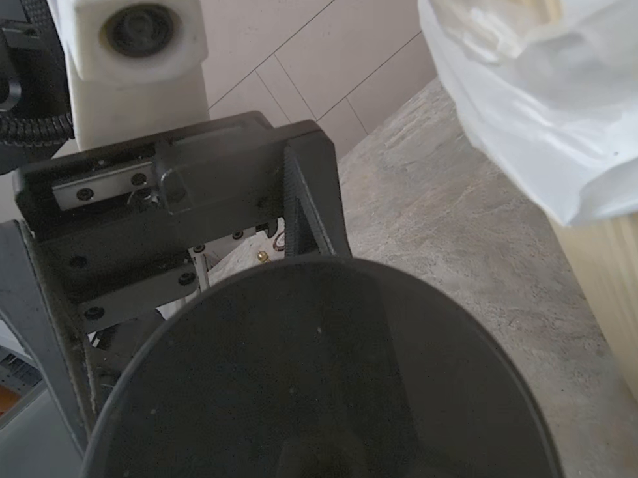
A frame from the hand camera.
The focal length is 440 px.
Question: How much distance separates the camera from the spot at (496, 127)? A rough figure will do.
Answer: approx. 12 cm

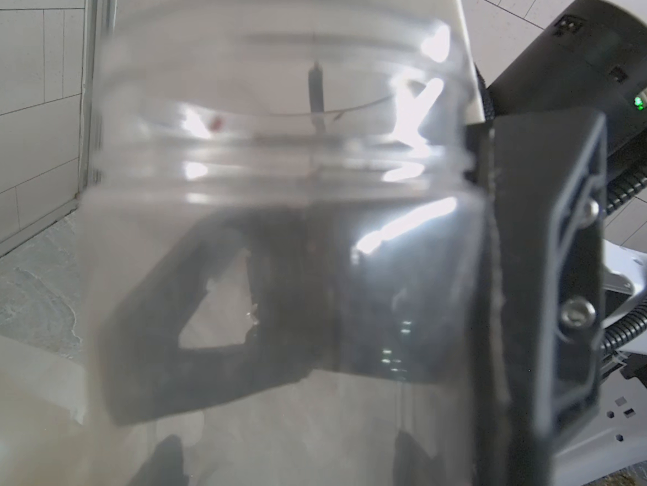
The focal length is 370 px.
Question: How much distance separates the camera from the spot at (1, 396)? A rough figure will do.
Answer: approx. 18 cm

